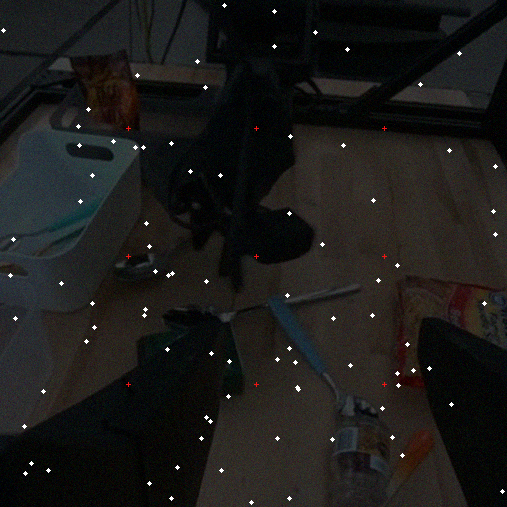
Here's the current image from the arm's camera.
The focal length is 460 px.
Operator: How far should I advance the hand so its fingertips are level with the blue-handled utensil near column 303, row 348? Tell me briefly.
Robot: That'd be 26.5 cm.
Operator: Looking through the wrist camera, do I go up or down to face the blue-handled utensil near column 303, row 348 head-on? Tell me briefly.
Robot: Go down to aim at the blue-handled utensil near column 303, row 348.
